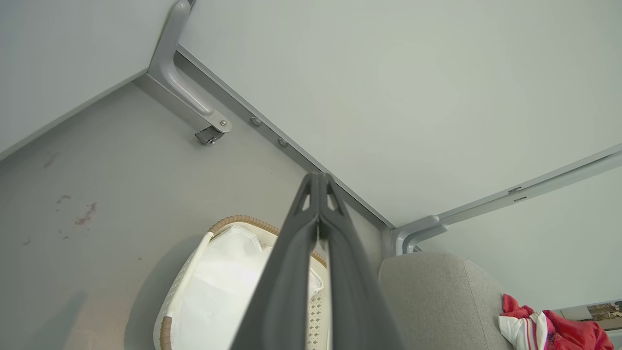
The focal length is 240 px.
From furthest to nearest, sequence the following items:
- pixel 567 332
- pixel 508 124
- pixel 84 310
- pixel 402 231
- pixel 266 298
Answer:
pixel 402 231, pixel 508 124, pixel 567 332, pixel 84 310, pixel 266 298

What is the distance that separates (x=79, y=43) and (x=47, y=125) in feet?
0.473

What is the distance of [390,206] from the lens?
33.09 inches

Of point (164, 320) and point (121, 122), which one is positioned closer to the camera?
point (164, 320)

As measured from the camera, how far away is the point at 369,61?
0.530m

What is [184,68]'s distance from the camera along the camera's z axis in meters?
0.649

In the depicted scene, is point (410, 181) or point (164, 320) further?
point (410, 181)

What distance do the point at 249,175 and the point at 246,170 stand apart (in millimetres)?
16

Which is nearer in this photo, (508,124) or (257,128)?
(508,124)

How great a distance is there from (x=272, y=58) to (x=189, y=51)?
0.216 metres

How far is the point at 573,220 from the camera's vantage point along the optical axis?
0.727 meters

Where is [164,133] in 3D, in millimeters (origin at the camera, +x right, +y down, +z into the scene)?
(-335, -75, 533)

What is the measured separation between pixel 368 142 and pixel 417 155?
14.4cm

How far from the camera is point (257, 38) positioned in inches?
21.15

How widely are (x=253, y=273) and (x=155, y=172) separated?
28.8cm

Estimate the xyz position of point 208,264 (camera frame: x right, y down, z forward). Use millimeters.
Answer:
(-179, 171, 410)

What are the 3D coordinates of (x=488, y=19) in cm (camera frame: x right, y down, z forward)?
(33.5, -28.0, 43.3)

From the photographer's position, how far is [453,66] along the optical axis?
503 millimetres

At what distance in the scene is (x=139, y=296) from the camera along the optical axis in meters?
0.373

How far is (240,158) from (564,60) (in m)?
0.757

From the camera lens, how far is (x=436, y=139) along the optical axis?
63.1cm

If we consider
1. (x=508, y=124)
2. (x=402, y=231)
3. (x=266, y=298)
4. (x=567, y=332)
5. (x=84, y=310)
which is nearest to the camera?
(x=266, y=298)

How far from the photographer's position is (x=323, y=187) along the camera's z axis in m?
0.092
